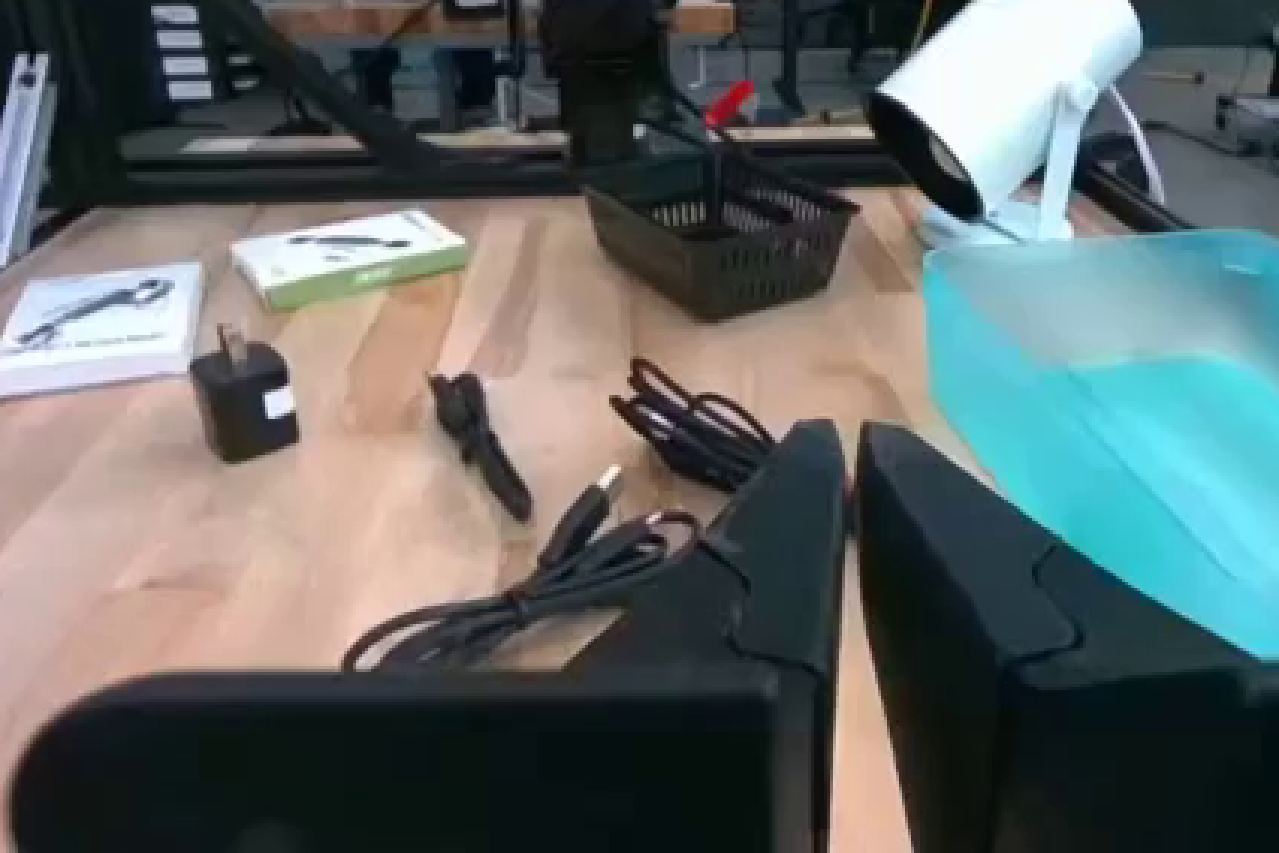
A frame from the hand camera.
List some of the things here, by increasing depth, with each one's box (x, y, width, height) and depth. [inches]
black cable: [341, 473, 362, 199], 12.9 in
black cable: [609, 359, 169, 135], 15.4 in
black power adapter: [190, 326, 109, 138], 15.6 in
black cable: [428, 374, 106, 147], 16.8 in
white and green box: [232, 211, 239, 99], 21.8 in
black plastic basket: [585, 151, 275, 172], 25.5 in

